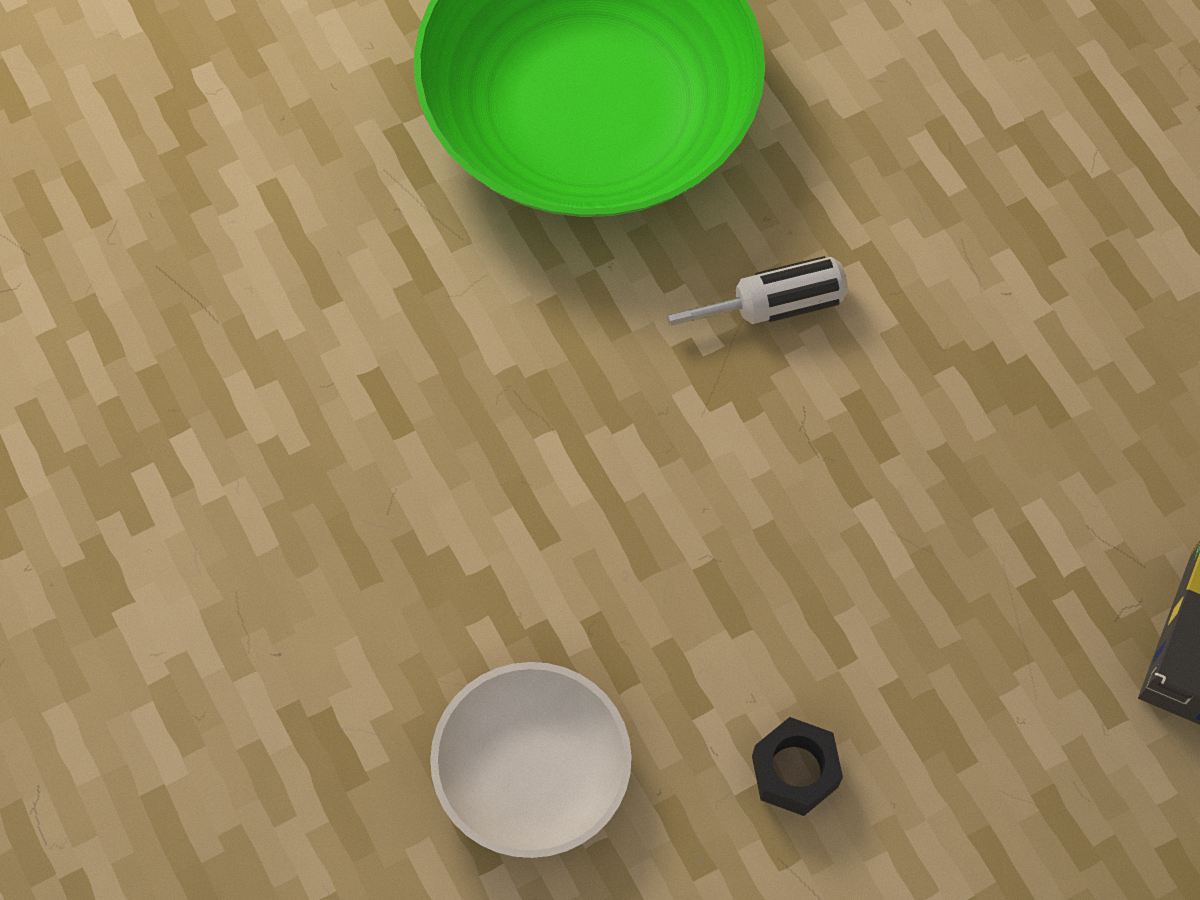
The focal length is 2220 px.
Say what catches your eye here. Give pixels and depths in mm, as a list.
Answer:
- screwdriver (779,293): 963 mm
- bowl (589,95): 1020 mm

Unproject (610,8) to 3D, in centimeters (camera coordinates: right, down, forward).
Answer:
(0.5, -20.6, 103.5)

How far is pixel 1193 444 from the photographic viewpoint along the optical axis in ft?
3.15

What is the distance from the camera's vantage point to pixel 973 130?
1.02 metres

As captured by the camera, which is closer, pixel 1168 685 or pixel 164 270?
pixel 1168 685

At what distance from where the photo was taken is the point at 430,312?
980 mm

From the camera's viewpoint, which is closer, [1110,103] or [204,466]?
[204,466]

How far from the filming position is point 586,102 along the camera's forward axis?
1.02 meters

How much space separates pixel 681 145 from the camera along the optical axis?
100.6cm

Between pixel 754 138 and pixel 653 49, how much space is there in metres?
0.06

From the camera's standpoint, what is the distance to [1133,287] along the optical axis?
99.0 centimetres

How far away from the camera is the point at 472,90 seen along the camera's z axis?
39.89 inches

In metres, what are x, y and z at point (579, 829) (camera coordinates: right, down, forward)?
(-0.008, 0.150, 0.879)

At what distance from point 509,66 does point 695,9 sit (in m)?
0.09

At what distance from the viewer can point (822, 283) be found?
96.5 centimetres

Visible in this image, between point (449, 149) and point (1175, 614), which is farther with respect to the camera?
point (449, 149)

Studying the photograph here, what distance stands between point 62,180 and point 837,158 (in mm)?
351

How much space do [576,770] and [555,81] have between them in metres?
0.33
